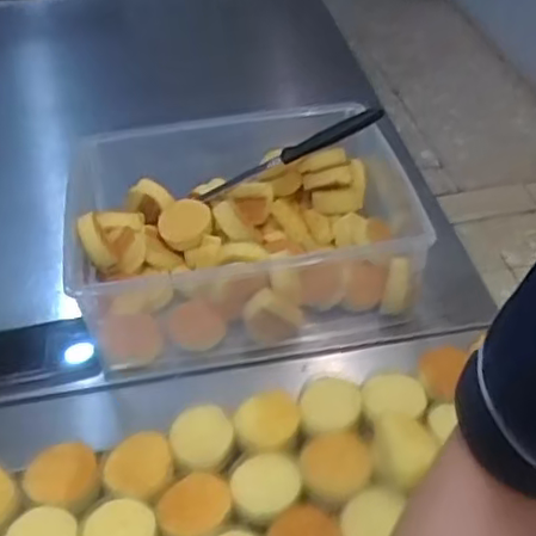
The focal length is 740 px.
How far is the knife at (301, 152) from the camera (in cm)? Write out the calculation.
Opposite edges: (198, 200), (384, 109)
True size parallel to the image plane ≈ 24.4 cm
Size in pixels = √((384 − 198)² + (200 − 109)²) = 207 px
Distance from the camera = focal length × true size ÷ size in pixels = 740 × 24.4 ÷ 207 = 87.2 cm
